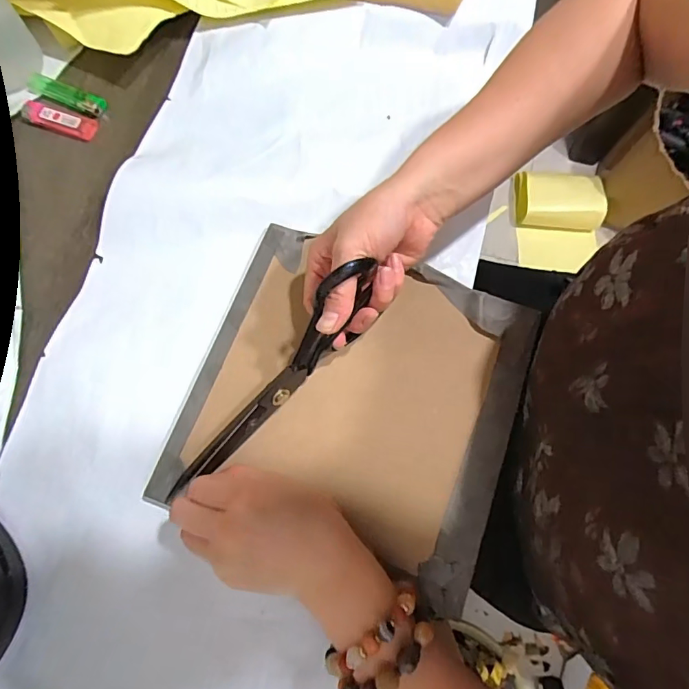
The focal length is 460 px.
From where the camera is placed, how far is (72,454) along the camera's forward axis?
0.382m

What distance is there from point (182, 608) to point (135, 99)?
0.496m

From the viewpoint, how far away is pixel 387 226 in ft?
1.055

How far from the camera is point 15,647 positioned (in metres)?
0.340

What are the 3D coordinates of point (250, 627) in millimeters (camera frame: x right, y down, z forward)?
(-71, 215, 353)

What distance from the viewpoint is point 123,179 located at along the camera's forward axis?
43.7 centimetres

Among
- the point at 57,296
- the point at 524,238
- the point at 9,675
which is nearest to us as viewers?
the point at 9,675

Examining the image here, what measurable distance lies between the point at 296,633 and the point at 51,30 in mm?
624

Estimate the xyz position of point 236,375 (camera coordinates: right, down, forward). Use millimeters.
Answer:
(-91, 26, 392)

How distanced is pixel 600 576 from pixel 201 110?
1.707ft

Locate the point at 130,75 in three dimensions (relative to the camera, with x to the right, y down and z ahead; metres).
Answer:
(-0.231, -0.290, 0.501)

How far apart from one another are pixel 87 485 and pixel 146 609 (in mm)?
107

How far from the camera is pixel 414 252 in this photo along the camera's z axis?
358 mm

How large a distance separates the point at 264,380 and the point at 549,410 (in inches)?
8.67

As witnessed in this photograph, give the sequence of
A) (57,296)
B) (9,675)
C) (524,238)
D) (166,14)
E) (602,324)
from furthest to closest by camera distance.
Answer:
(524,238) > (166,14) > (57,296) > (9,675) > (602,324)

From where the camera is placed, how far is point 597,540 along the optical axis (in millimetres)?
241

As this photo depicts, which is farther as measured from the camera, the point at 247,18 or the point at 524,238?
the point at 524,238

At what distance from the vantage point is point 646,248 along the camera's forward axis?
0.826 feet

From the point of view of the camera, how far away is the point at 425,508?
36.6 cm

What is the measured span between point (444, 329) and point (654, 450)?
203 mm

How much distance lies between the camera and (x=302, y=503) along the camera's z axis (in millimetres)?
315

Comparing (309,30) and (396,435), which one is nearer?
(396,435)
